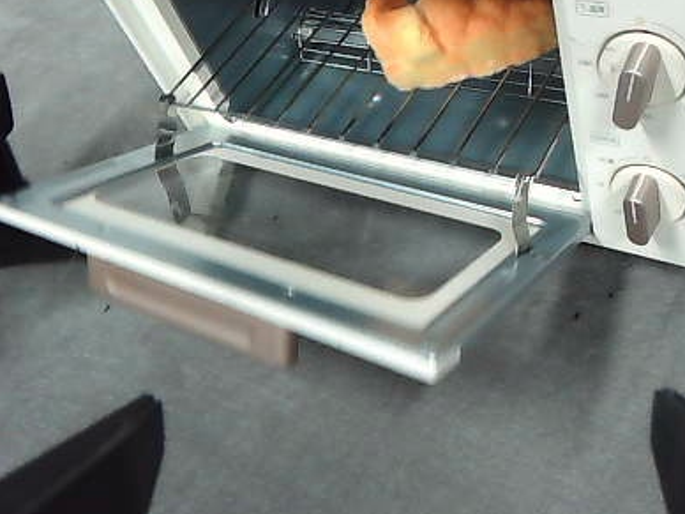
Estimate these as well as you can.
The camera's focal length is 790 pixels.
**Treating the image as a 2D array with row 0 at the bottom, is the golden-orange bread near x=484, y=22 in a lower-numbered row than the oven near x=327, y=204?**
no

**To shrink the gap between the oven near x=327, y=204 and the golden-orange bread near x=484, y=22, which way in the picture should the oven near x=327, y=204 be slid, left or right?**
right

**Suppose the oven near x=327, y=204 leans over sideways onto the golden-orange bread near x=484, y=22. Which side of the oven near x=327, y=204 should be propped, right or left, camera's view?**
right

